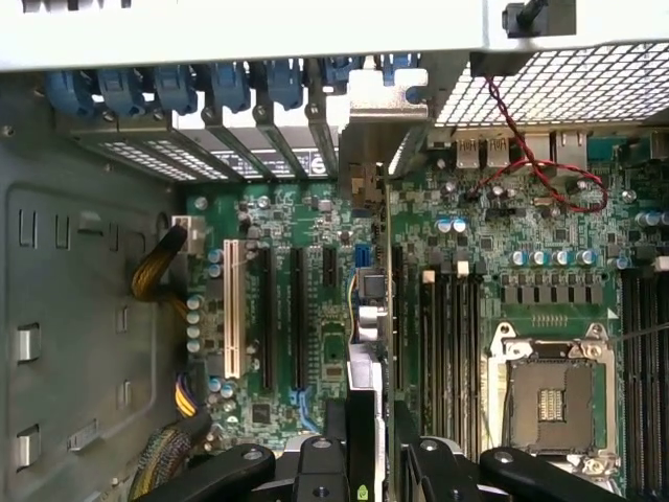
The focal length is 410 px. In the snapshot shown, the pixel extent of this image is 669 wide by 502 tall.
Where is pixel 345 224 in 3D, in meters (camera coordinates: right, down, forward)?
(0.008, -0.020, 0.266)

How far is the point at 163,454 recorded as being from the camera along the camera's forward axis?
0.635 ft

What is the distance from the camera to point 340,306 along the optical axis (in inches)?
10.43

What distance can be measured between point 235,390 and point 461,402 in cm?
14.3

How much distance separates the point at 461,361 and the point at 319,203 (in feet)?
0.44

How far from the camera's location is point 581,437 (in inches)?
9.88

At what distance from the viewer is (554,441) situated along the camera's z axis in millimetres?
252

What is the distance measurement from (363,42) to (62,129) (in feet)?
0.42

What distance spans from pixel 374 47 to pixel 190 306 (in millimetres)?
202

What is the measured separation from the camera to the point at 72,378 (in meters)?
0.17

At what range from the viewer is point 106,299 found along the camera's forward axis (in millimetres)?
199

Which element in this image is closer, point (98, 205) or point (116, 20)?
point (116, 20)

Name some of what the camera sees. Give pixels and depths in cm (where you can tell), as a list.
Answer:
- green motherboard [314,209]: 26.6 cm
- silvery square processor socket [549,403]: 25.3 cm
- gpu [381,124]

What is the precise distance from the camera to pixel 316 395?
26.5cm

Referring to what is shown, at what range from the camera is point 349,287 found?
263mm

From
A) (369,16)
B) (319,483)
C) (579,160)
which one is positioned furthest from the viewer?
(579,160)

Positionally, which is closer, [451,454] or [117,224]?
[451,454]

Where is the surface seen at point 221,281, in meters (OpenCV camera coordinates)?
(-0.072, 0.017, 0.265)
